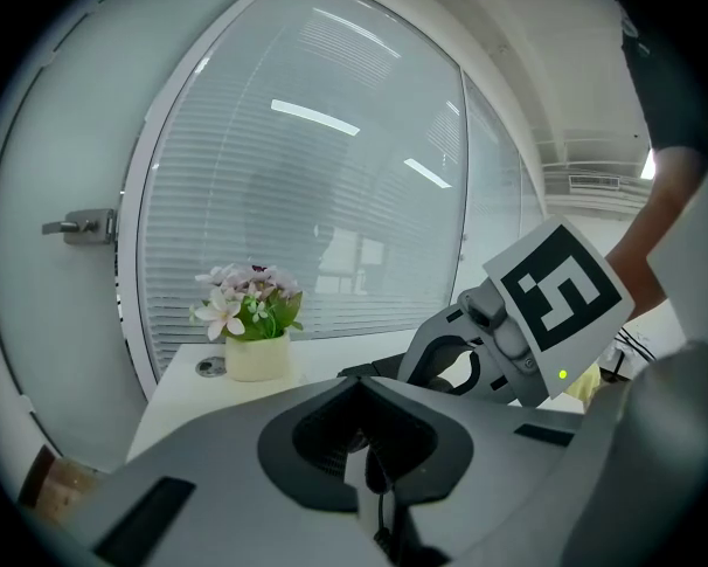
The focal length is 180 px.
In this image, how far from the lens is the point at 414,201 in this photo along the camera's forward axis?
1.866ft

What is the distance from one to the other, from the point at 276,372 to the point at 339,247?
1.111 ft

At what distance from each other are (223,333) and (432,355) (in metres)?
0.267

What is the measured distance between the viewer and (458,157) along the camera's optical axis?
2.110ft

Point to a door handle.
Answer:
[80,227]

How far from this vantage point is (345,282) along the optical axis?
50.7 centimetres

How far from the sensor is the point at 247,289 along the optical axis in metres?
0.266

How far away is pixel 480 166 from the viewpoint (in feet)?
2.434

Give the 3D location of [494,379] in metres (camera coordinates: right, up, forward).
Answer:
(0.108, -0.073, 0.103)

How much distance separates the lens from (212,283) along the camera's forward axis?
0.219 meters

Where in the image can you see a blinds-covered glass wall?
(321, 188)

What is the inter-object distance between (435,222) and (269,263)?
599 millimetres

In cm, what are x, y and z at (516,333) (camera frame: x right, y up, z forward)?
(11.2, -3.4, 9.3)

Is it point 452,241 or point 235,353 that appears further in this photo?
point 452,241

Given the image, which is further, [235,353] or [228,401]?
[235,353]

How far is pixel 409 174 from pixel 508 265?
0.577 m

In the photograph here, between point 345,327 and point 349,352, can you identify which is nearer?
point 349,352

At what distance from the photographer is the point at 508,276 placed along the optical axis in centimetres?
9.7

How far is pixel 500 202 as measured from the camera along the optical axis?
3.011ft
